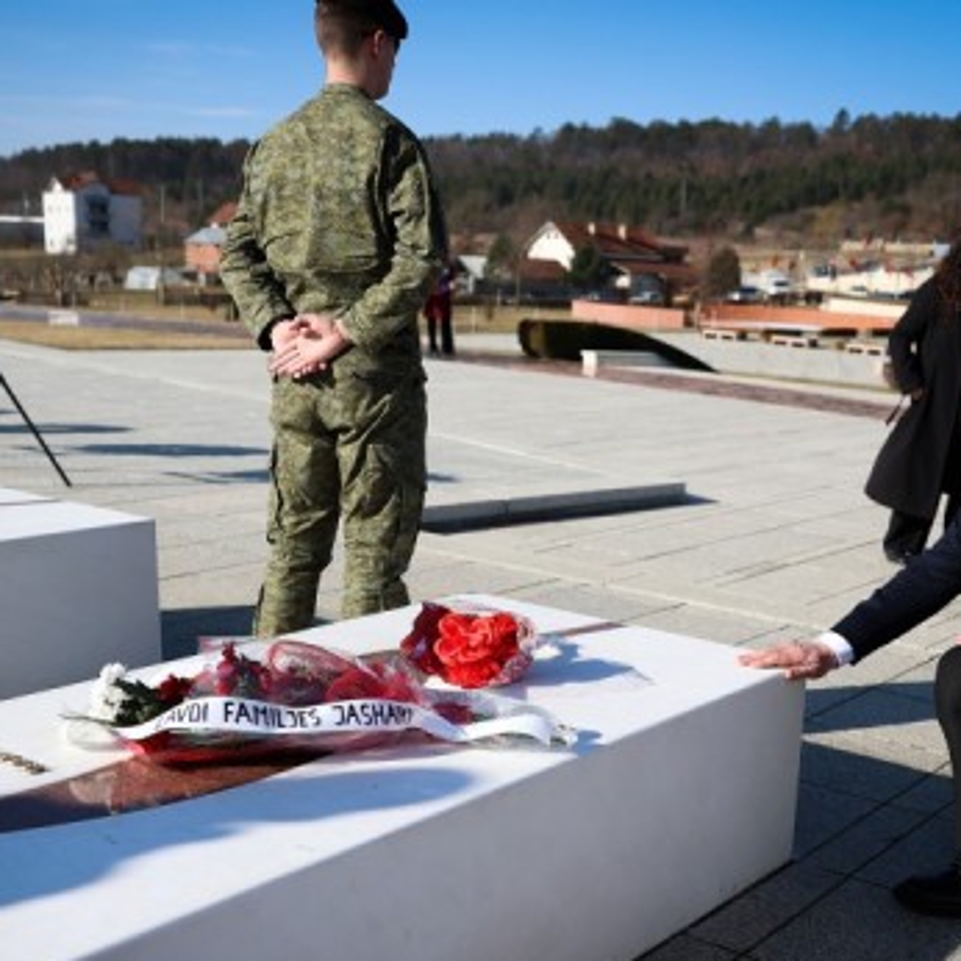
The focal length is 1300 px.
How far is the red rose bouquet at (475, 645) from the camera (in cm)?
313.9
